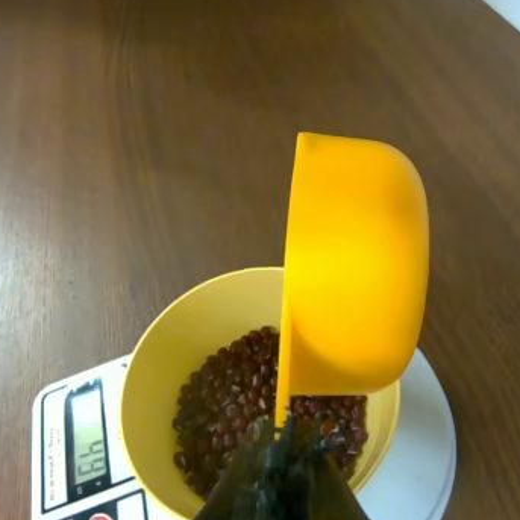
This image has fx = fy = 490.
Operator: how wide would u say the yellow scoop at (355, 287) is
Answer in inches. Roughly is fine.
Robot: 1 in.
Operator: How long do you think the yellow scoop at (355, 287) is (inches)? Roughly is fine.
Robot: 2 in.
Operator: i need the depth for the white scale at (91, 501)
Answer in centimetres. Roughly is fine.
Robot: 25 cm.
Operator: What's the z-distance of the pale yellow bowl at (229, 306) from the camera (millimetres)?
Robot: 253 mm.
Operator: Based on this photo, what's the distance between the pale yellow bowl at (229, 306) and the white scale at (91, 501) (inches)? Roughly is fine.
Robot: 5 in.
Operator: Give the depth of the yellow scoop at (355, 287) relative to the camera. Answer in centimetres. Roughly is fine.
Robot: 9 cm.
